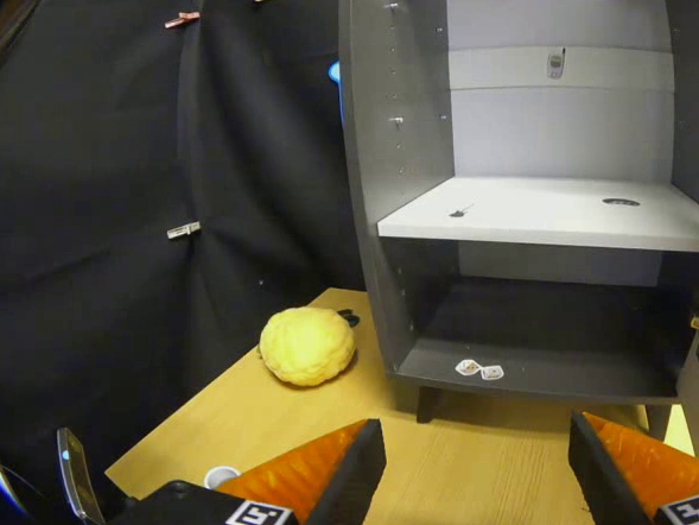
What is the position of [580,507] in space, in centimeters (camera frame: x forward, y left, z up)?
(26.1, -20.6, -29.7)

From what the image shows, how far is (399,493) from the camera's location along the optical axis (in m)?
0.35

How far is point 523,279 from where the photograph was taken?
1.803 ft

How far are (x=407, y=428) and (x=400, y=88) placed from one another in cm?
45.4

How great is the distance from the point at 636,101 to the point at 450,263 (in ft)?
1.24

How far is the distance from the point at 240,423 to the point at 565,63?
731mm

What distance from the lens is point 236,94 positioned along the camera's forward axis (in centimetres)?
82.8

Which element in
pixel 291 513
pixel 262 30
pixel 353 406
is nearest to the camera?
pixel 291 513

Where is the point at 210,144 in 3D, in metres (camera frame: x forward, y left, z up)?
(0.899, 0.379, 0.327)

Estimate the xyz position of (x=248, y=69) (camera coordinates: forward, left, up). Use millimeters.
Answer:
(796, 284, 507)

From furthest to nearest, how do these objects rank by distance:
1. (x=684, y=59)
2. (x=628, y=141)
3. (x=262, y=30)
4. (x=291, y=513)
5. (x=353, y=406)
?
1. (x=262, y=30)
2. (x=353, y=406)
3. (x=628, y=141)
4. (x=684, y=59)
5. (x=291, y=513)

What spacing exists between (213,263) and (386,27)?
826 mm

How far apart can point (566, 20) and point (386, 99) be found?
31.1 cm

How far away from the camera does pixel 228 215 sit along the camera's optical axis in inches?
36.84

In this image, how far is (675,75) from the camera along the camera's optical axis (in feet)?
0.95

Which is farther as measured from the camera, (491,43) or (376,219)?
(491,43)

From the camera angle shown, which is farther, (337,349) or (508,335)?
(337,349)

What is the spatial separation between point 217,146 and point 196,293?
1.439 ft

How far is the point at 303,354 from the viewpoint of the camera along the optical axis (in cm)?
53.2

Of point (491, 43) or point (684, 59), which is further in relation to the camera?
point (491, 43)

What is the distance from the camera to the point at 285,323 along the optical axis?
0.56 metres

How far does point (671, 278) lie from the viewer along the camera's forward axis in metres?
0.35

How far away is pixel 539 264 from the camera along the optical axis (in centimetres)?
53.2
